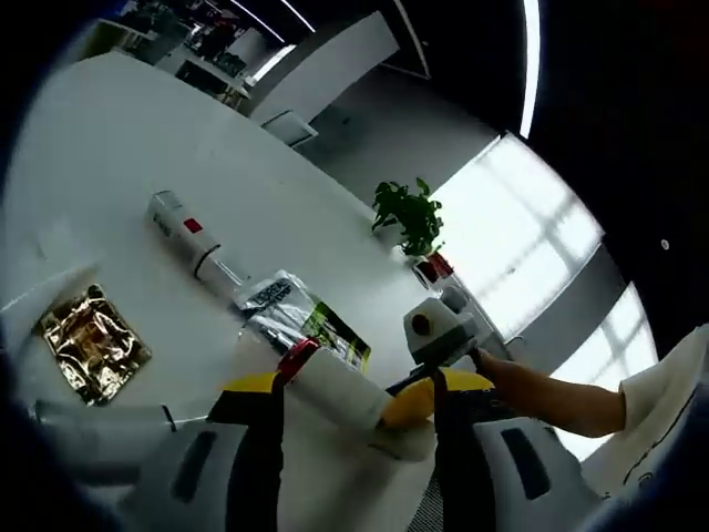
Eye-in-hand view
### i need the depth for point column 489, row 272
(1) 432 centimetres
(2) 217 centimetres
2

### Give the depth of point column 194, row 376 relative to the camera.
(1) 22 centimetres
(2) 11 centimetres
2

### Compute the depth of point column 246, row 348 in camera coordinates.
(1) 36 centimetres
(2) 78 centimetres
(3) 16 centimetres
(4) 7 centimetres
3

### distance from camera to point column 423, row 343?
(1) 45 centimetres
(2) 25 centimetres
2

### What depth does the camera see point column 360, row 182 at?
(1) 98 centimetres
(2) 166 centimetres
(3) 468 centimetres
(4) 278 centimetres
4

